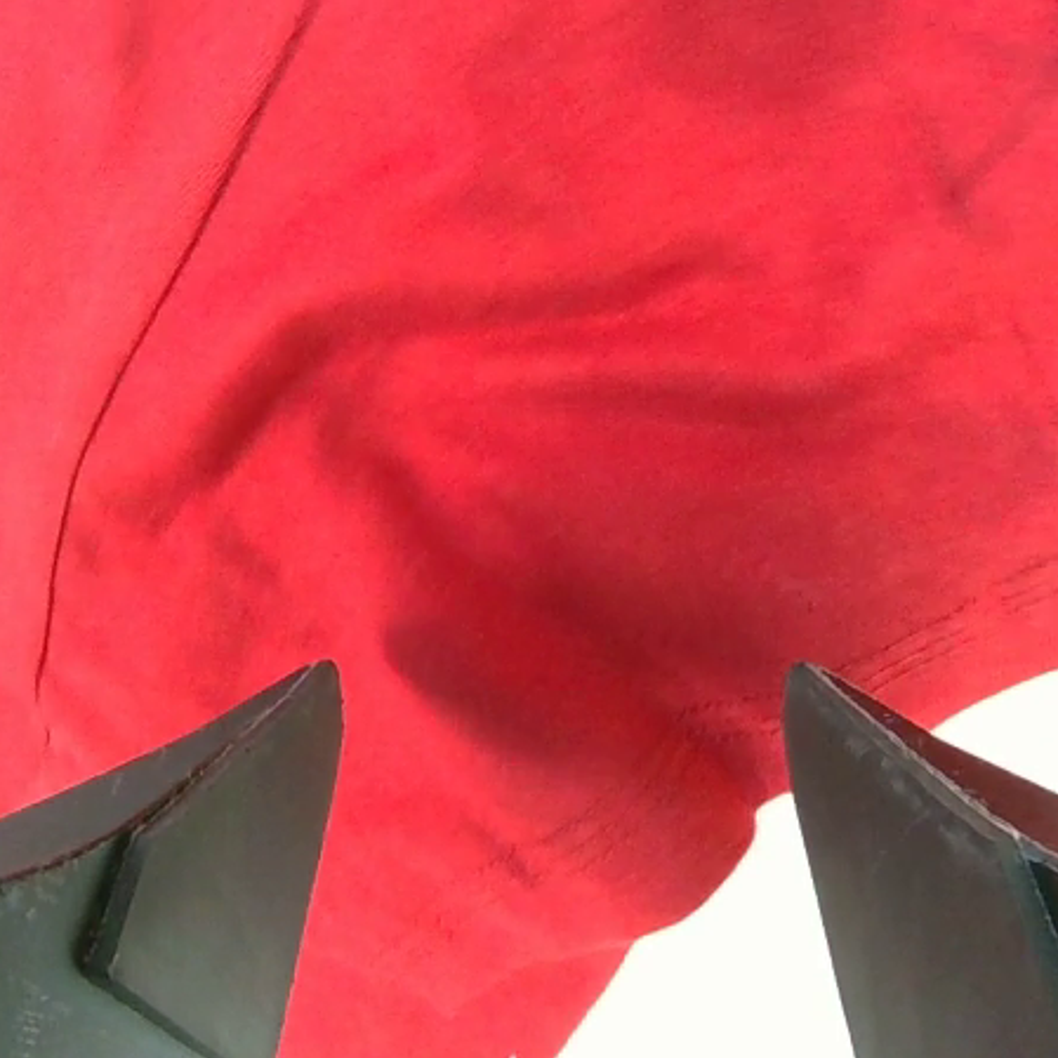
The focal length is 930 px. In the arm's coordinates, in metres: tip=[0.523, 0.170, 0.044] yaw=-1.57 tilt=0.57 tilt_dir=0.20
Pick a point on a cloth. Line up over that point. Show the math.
Cloth: pixel (503, 347)
Where the gripper would land: (575, 635)
Gap right in the picture: about -0.013 m
Gap up in the picture: about 0.051 m
Picture right, in the arm's axes = (cos(yaw), sin(yaw)) = (cos(-1.57), sin(-1.57)) = (0.001, -1.000)
Picture up, in the arm's axes = (-sin(yaw), cos(yaw)) = (1.000, 0.001)
Move = gap right * picture right + gap up * picture up = -0.013 * (0.001, -1.000) + 0.051 * (1.000, 0.001) = (0.051, 0.013) m
New position = tip + move = (0.523, 0.170) + (0.051, 0.013) = (0.574, 0.183) m
Length of the move = sqrt(0.051^2 + 0.013^2) = 0.053 m
Already lined up (within 0.02 m)? 0.053 >= 0.02, so no
